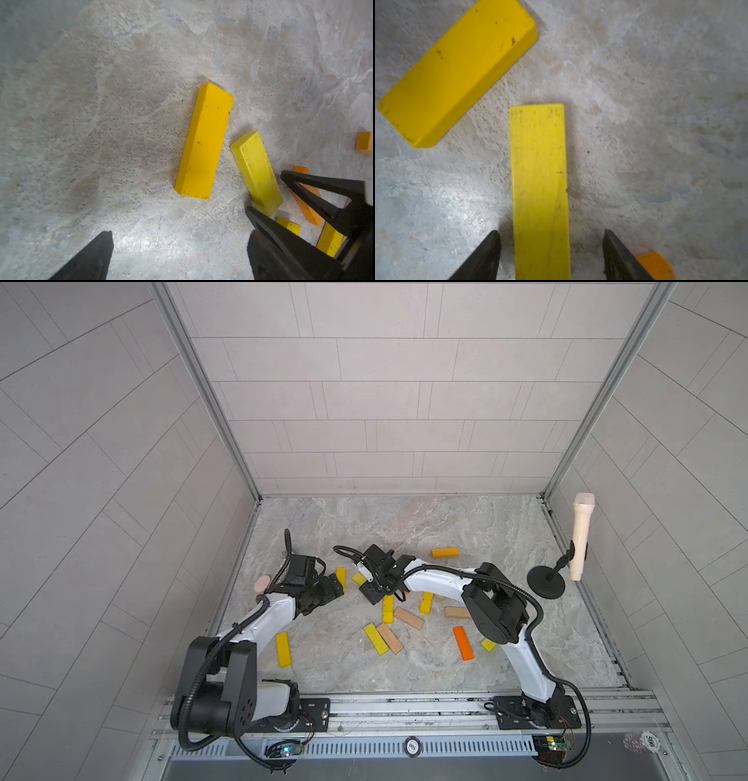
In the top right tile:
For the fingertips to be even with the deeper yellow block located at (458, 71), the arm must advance 3.2 cm.
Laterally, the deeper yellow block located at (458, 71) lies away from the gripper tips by 5.0 cm left.
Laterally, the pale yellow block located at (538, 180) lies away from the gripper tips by 0.6 cm left.
